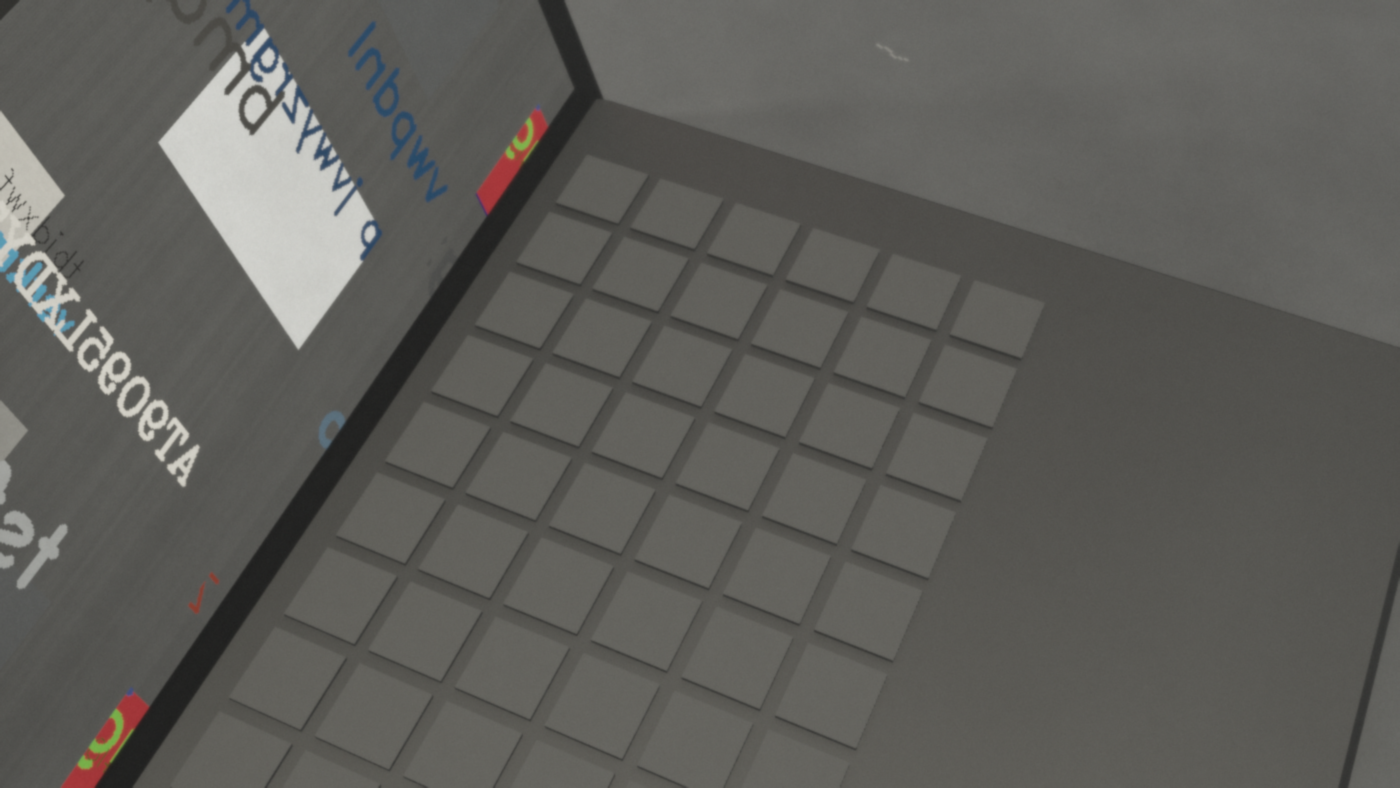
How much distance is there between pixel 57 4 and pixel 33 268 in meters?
0.04

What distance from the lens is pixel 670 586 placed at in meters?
0.32

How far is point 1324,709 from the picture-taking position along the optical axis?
0.30m

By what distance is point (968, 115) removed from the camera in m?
0.40

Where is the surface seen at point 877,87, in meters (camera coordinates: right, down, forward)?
(0.044, -0.077, 0.408)

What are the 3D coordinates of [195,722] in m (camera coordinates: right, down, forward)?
(-0.094, 0.061, 0.304)

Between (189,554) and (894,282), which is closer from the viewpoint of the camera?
(189,554)

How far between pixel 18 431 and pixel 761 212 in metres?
0.17

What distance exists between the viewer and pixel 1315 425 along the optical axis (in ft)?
1.09

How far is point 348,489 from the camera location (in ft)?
1.09

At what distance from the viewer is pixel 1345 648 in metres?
0.30

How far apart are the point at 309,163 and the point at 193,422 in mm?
54

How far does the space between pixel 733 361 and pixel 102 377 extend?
0.427ft

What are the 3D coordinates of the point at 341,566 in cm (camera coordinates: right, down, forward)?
(-7.1, 3.4, 32.1)

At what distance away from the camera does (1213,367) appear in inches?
13.46

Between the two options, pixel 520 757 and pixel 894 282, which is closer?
pixel 520 757

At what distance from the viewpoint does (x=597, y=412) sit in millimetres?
339

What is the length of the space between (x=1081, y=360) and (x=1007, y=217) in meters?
0.05

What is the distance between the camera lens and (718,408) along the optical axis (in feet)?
1.11

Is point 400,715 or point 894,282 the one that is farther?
point 894,282
